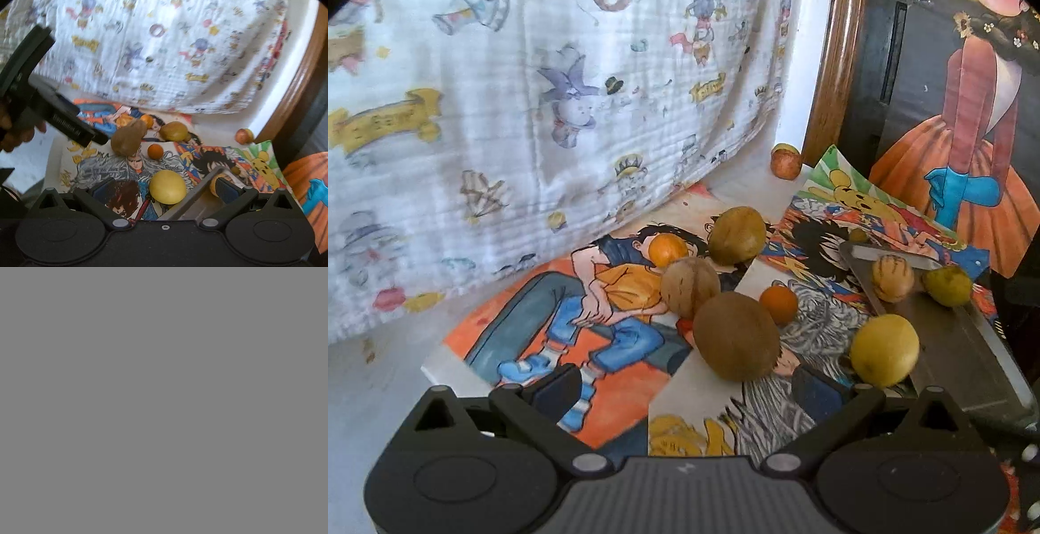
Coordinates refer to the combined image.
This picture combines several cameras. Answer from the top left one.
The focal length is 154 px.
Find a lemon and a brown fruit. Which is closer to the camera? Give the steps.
Lemon: at (167, 187), depth ≈ 22.3 cm
Brown fruit: at (128, 142), depth ≈ 27.5 cm
Comparison: 22.3 < 27.5
Closer to the camera: lemon
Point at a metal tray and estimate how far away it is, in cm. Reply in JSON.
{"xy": [184, 205], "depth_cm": 24.4}
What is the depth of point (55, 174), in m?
0.192
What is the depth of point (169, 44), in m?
0.316
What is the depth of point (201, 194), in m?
0.291
